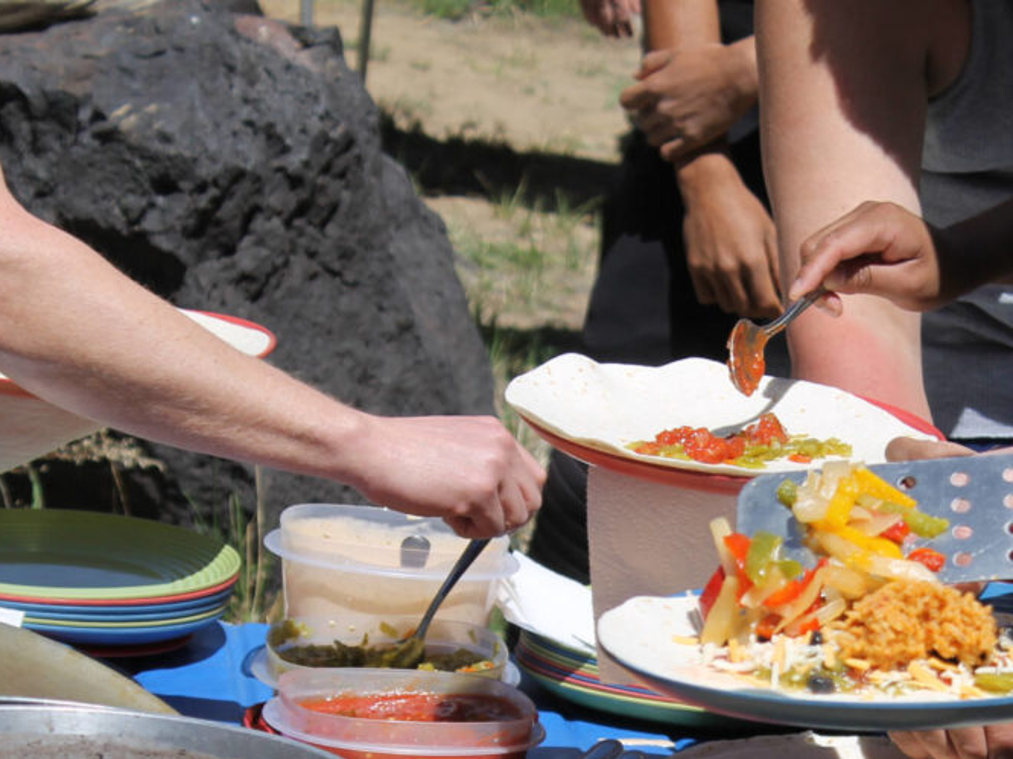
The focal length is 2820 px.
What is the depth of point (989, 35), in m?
2.117
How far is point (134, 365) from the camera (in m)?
1.632
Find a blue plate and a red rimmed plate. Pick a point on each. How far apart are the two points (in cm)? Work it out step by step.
Blue plate: at (869, 712), depth: about 127.9 cm
Red rimmed plate: at (686, 400), depth: about 180.2 cm
Offset across the image: about 20.6 cm
Depth offset = 180.2 - 127.9 = 52.3 cm
Straight-line distance = sqrt(offset across the image^2 + depth offset^2) = sqrt(20.6^2 + 52.3^2) = 56.2 cm
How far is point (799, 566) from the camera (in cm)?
140.4
